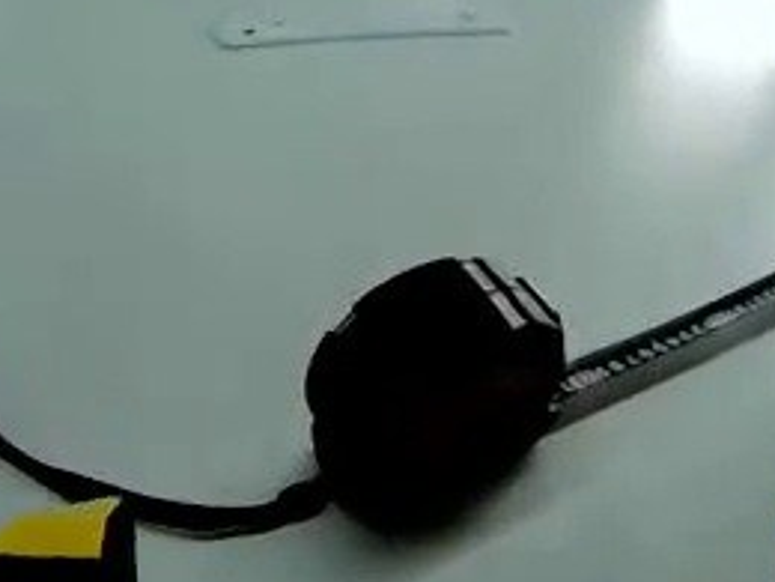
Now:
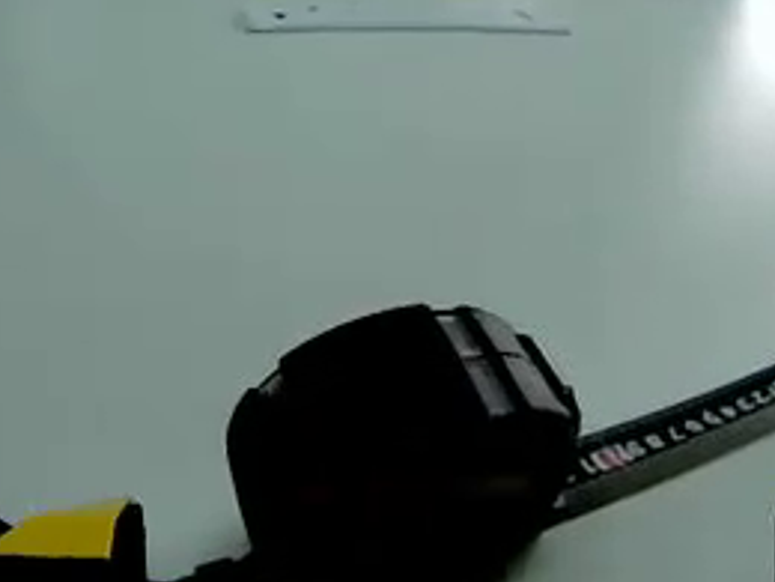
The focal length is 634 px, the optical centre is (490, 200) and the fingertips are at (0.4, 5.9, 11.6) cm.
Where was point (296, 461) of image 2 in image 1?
[373, 379]
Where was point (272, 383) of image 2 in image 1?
[347, 324]
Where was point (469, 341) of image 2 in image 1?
[487, 280]
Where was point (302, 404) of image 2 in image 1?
[369, 339]
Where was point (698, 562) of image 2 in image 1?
[658, 464]
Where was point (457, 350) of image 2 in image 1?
[481, 286]
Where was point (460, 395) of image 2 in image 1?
[489, 316]
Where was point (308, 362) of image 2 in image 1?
[374, 304]
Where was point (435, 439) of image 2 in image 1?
[475, 347]
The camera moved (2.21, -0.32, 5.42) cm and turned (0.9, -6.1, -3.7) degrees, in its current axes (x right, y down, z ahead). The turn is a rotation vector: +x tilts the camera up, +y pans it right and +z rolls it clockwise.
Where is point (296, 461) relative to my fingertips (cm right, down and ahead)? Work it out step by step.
Match in image 1: (373, 379)
Lens distortion: too large to triangulate
Depth by eye ≈ 12.1 cm
Right of the camera ≈ -4.1 cm
Down from the camera ≈ 5.5 cm
From the fingertips = (right, down, depth) - fingertips = (-4.1, 5.5, 12.1) - (0.4, 5.9, 11.6) = (-4.5, -0.4, 0.5) cm
If I closed now, would that point be between the fingertips? maybe
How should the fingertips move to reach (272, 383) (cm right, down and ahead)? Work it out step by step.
Match in image 1: (347, 324)
Lens distortion: large, but it has little effect on this depth
Without the rotation = (347, 324) rotated by (-0.9, 6.1, 3.7) degrees = (408, 325)
Shift in x = 408 - 272 = 136 px
Pixels from centre = 408 - 490 = -82 px
Depth = (focal length * move right - pixels from centre * move ahead) / shift = (634 * 2.21 - (-82) * 5.42) / 136 = (1401.14 - (-444.44)) / 136 = 1845.58 / 136 = 13.6 cm
Right of the camera ≈ -5.0 cm
Down from the camera ≈ 4.2 cm
From the fingertips = (right, down, depth) - fingertips = (-5.0, 4.2, 13.6) - (0.4, 5.9, 11.6) = (-5.4, -1.7, 2.0) cm
If I closed now, would that point be between the fingertips? no
